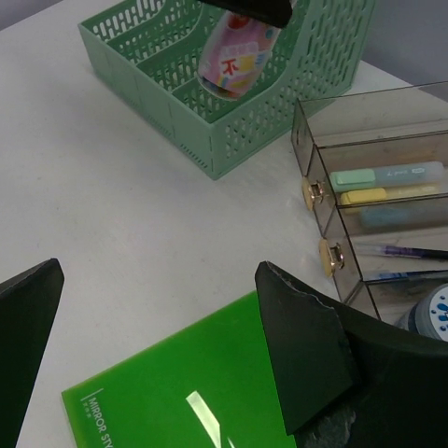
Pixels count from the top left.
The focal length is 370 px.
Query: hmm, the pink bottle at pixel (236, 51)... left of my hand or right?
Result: right
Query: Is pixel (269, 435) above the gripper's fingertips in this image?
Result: no
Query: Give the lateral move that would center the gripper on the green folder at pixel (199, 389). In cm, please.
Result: right 2.9 centimeters
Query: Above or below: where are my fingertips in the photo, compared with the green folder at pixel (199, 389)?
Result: above
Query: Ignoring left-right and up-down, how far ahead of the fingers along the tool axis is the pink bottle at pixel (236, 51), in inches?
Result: 7.7 inches
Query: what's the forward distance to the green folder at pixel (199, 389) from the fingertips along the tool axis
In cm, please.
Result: 1.6 centimeters
